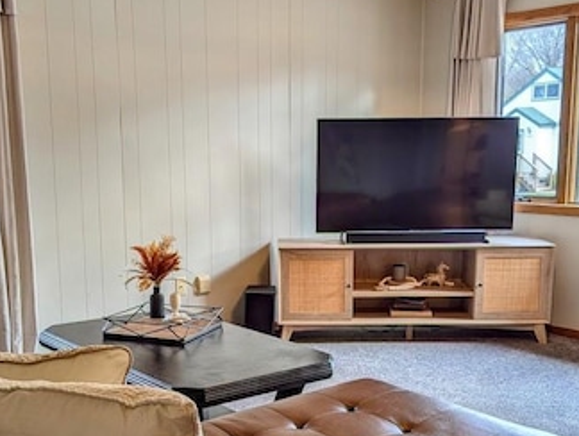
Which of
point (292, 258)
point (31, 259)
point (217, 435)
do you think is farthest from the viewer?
point (292, 258)

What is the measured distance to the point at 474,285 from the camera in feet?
16.2

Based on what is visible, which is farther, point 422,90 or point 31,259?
point 422,90

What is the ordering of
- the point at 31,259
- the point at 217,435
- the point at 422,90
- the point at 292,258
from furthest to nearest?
the point at 422,90 → the point at 292,258 → the point at 31,259 → the point at 217,435

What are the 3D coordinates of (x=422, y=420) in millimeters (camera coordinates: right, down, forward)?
(364, 554, 2099)

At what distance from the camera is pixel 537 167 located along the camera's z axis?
5.39m

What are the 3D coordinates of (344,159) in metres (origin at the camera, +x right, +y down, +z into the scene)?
(0.35, -0.37, 5.12)

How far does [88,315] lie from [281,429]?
8.61ft

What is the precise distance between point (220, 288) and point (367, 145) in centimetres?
132

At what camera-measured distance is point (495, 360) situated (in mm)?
4483

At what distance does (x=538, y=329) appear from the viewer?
4.92 metres

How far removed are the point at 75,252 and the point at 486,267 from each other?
2.50m

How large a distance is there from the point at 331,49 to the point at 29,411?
4.67 m

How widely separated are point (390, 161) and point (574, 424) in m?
2.21

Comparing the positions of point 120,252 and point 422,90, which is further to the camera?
point 422,90

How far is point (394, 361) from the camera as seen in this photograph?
4.45 m

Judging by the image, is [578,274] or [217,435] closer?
[217,435]

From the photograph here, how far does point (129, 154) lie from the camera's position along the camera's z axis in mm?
4526

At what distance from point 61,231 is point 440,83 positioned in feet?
9.86

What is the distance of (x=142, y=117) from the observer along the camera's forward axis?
180 inches

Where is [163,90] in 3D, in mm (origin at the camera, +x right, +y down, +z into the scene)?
(-739, -741, 4644)

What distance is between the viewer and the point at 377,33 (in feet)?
18.6

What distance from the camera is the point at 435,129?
510 centimetres
